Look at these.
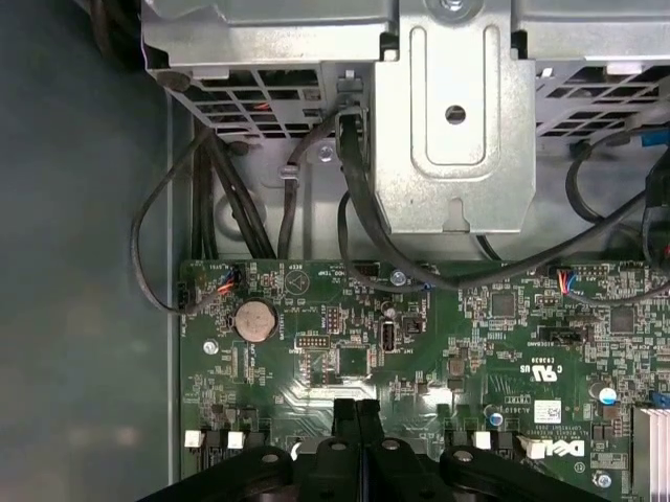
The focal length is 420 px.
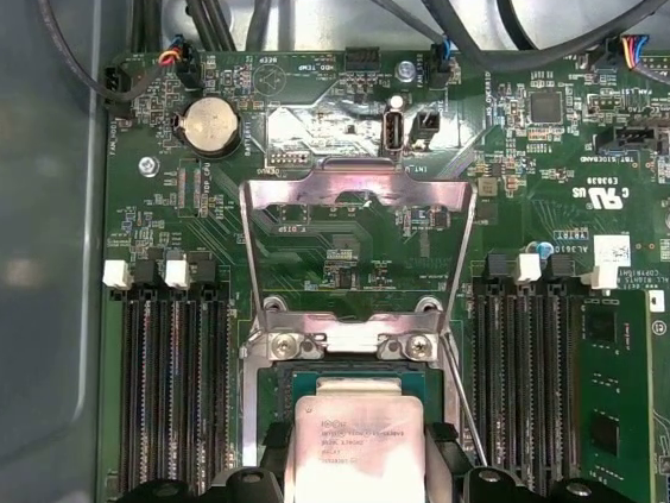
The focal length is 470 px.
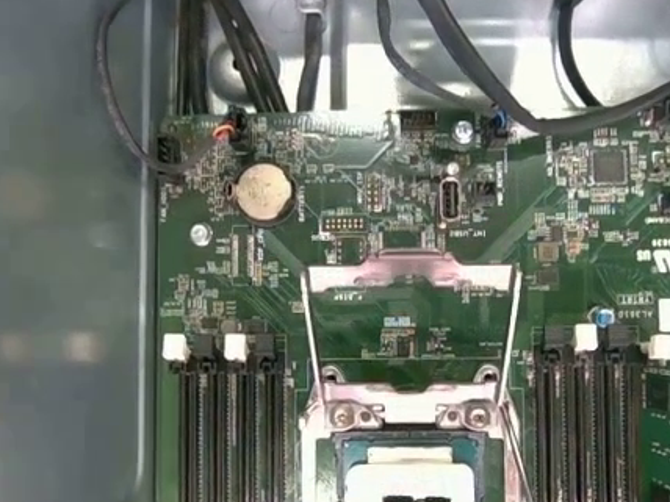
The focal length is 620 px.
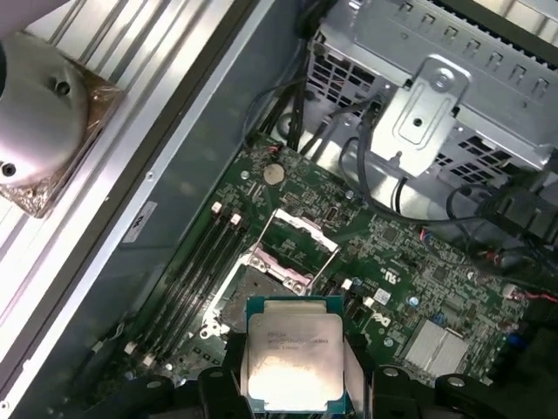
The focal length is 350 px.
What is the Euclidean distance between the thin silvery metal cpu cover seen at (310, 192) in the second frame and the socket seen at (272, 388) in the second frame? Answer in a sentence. The distance separating the thin silvery metal cpu cover seen at (310, 192) in the second frame and the socket seen at (272, 388) in the second frame is roughly 71 millimetres.
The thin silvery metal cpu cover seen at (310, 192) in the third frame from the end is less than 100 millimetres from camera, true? Nope.
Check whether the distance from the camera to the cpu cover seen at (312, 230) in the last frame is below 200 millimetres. Nope.
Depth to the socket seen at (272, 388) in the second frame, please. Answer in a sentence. Along the camera's viewing axis, the socket seen at (272, 388) in the second frame is 164 millimetres out.
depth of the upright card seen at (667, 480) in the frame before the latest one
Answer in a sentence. Measured from the camera, the upright card seen at (667, 480) in the frame before the latest one is 182 millimetres away.
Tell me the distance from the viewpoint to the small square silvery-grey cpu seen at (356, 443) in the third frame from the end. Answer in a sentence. The depth of the small square silvery-grey cpu seen at (356, 443) in the third frame from the end is 156 millimetres.
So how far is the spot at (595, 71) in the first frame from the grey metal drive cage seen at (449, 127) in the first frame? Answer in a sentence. The grey metal drive cage seen at (449, 127) in the first frame lies at a distance from the spot at (595, 71) in the first frame of about 57 millimetres.
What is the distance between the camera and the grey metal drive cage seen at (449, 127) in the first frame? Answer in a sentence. Measured from the camera, the grey metal drive cage seen at (449, 127) in the first frame is 124 millimetres away.
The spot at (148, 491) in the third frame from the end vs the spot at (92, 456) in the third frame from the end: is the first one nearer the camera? Yep.
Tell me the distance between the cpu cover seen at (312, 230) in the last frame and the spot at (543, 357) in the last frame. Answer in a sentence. Going straight from the cpu cover seen at (312, 230) in the last frame to the spot at (543, 357) in the last frame covers 209 millimetres.
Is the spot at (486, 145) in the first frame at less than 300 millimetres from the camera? Yep.
